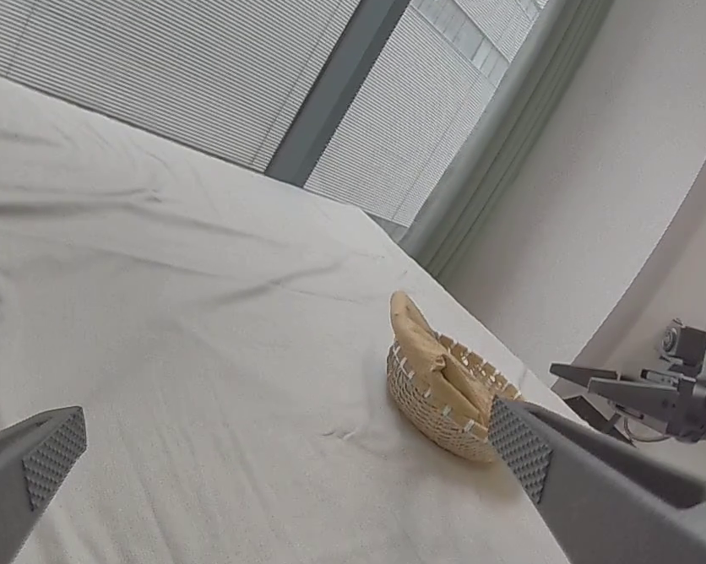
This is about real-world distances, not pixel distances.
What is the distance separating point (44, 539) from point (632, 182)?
7.354ft

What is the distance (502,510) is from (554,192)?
1.77m

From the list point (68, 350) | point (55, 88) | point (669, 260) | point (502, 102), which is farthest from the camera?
point (669, 260)

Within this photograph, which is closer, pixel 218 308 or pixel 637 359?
pixel 218 308

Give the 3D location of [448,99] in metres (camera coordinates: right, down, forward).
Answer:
(0.429, -0.767, 1.779)

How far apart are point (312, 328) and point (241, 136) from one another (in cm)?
95.6

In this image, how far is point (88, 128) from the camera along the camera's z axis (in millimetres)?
845

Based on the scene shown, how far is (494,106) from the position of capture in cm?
181.4

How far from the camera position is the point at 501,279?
217.0 cm

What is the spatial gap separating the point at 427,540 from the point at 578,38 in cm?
221.6

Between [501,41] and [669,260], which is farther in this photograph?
[669,260]

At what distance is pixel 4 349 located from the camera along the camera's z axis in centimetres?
33.4

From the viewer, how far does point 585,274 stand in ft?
6.36

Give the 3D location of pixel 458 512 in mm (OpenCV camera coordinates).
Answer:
(142, 299, 552)

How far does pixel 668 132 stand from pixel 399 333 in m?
1.87

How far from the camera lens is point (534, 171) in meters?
2.09

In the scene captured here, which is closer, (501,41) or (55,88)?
(55,88)

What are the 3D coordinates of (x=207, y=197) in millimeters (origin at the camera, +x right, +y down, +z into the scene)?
(-326, -184, 936)

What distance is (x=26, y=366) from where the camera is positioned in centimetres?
33.9

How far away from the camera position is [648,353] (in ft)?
7.19

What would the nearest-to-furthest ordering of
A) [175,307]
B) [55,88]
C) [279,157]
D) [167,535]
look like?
[167,535]
[175,307]
[55,88]
[279,157]

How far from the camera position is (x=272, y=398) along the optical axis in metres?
0.54

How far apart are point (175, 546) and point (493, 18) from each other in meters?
2.05
